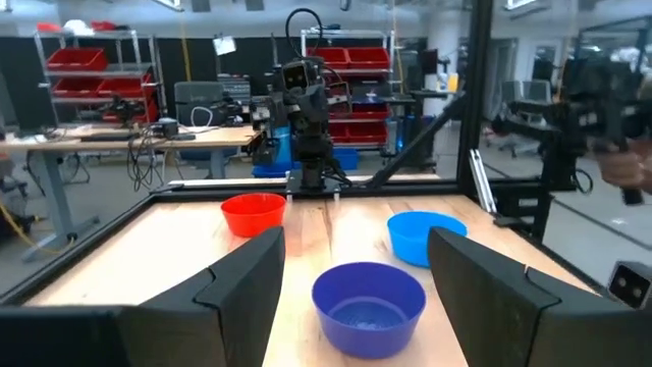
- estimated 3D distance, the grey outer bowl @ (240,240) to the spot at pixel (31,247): not in frame
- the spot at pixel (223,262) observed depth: 0.078 meters
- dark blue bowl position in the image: (367,302)
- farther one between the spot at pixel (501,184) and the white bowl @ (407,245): not in the image
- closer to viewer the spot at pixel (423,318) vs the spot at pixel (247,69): the spot at pixel (423,318)
